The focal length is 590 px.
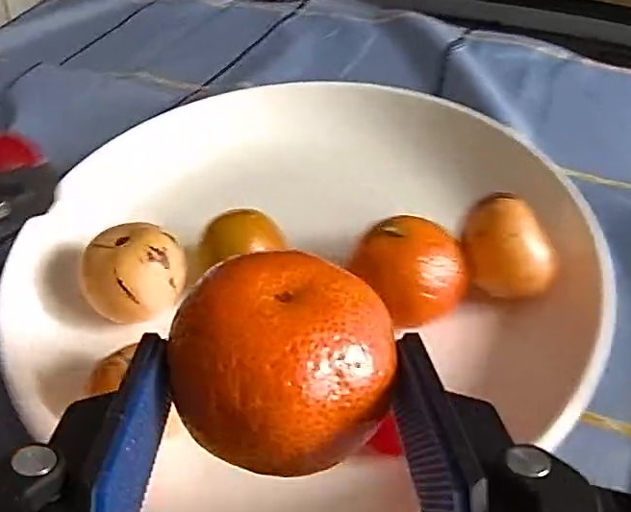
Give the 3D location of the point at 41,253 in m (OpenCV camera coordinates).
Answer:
(-0.127, 0.000, 0.254)

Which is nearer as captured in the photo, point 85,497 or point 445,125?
point 85,497

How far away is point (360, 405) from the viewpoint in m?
0.11

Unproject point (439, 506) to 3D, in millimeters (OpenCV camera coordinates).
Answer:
(19, 39, 85)

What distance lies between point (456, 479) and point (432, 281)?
0.470 feet

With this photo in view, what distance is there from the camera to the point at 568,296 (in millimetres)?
224

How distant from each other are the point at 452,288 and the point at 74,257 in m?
0.17

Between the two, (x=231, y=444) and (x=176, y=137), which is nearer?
(x=231, y=444)

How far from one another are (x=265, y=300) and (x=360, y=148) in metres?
0.22

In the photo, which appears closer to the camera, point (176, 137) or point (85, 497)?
point (85, 497)

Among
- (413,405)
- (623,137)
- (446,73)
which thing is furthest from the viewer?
(446,73)

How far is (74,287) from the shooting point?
258 mm

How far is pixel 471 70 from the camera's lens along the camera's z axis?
0.39 meters

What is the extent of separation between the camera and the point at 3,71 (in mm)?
469

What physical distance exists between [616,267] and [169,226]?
0.742ft

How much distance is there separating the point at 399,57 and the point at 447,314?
10.17 inches

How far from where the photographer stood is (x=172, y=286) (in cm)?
23.3

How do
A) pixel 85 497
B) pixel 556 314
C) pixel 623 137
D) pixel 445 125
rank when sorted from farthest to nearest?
1. pixel 623 137
2. pixel 445 125
3. pixel 556 314
4. pixel 85 497

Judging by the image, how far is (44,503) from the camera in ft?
0.23

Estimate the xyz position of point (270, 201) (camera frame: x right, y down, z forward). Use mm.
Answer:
(-23, -28, 305)

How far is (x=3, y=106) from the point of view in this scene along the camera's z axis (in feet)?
1.34

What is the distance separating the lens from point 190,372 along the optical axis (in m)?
0.11

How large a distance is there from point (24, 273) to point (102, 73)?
26.7 cm
